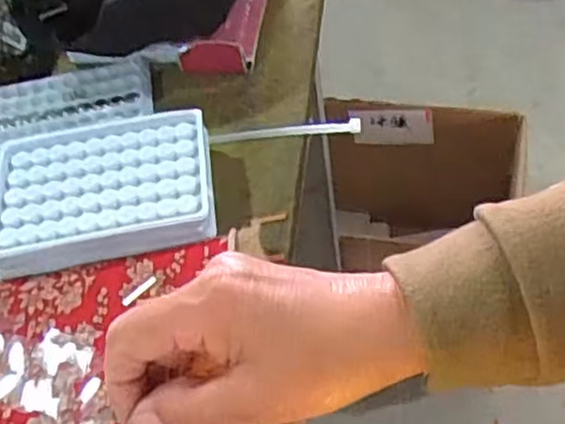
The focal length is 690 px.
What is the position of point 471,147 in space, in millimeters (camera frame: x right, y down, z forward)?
(296, -100, 1064)

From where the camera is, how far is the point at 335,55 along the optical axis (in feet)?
5.446

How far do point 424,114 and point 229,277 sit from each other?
0.803 metres

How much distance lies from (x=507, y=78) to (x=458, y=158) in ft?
1.751

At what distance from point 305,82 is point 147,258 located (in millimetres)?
181

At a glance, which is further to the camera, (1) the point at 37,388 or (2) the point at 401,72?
(2) the point at 401,72

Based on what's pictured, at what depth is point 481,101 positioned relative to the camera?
1558 millimetres

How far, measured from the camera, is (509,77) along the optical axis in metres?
1.522

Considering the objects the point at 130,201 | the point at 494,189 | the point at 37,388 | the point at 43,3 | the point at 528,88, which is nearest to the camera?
the point at 37,388

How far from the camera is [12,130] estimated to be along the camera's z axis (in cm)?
48.7

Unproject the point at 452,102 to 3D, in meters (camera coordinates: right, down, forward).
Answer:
(0.400, -0.258, 1.603)

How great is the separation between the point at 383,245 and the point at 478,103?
848 mm

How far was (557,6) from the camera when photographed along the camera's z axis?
63.16 inches

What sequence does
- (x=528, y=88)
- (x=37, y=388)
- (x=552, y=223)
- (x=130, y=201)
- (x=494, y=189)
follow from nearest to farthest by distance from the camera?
(x=552, y=223), (x=37, y=388), (x=130, y=201), (x=494, y=189), (x=528, y=88)

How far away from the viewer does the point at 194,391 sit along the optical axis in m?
0.278

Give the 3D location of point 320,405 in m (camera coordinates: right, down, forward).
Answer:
(0.015, 0.078, 0.276)

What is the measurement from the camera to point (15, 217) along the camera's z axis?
40.7cm

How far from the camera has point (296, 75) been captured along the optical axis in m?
0.498

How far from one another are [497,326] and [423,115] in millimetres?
785

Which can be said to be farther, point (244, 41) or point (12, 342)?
point (244, 41)

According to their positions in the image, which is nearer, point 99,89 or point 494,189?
point 99,89

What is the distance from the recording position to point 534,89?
4.867ft

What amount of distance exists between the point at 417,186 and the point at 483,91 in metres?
0.505
